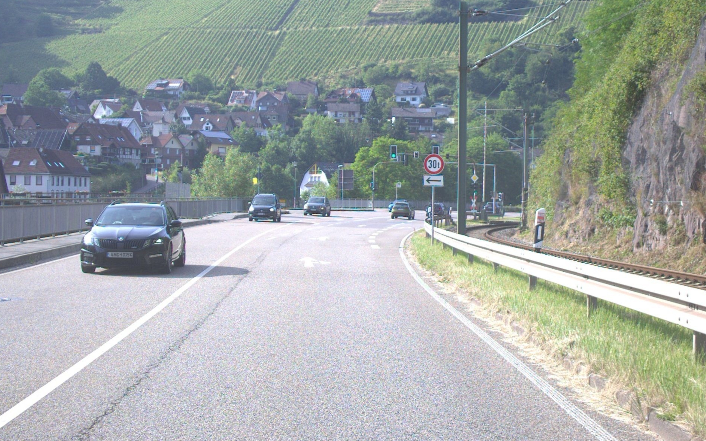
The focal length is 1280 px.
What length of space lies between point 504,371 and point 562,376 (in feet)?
2.03

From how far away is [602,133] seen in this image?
53366 millimetres

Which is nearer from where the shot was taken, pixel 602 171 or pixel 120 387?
pixel 120 387

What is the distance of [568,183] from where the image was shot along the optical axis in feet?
203

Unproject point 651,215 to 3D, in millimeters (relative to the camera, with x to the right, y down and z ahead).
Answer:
(9777, -163, 41985)

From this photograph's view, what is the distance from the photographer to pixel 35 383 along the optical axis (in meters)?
10.7

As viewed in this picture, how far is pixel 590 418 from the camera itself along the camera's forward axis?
29.6 ft

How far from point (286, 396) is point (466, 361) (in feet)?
9.21

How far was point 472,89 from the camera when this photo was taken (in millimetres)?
38647

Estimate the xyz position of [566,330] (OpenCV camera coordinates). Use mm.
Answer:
(2076, 1056, 12454)

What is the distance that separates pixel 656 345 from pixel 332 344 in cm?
383

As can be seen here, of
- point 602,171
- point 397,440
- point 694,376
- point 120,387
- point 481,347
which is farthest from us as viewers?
point 602,171

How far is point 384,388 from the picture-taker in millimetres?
10570

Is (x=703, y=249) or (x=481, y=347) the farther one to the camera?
(x=703, y=249)

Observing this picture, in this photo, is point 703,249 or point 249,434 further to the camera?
point 703,249

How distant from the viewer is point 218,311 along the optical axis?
17.6 metres

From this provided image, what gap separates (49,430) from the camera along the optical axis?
852 centimetres

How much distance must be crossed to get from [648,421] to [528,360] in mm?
3882

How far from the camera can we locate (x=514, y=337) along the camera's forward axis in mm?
14375

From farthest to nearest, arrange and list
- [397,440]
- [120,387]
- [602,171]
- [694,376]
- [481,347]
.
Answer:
[602,171] > [481,347] > [120,387] > [694,376] > [397,440]

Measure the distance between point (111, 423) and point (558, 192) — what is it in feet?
196

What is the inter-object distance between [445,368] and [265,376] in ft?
5.60

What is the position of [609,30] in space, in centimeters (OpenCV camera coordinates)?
(1252, -918, 6248)
